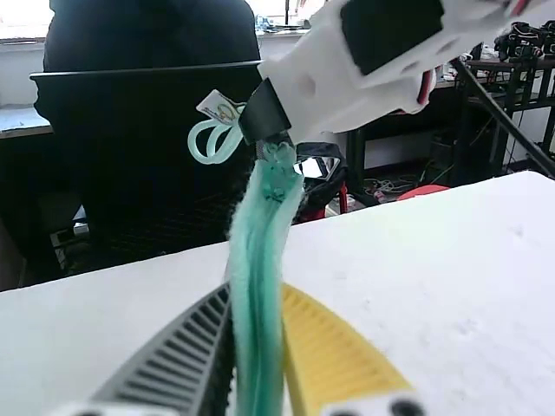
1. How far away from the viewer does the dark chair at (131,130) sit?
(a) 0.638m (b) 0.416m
a
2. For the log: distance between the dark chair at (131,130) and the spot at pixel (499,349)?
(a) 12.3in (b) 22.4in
b
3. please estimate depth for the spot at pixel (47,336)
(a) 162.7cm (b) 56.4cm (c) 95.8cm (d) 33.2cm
d
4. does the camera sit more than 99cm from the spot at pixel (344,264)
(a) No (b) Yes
a
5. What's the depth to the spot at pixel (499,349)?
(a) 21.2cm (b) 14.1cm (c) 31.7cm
c
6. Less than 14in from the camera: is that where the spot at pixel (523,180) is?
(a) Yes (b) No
b
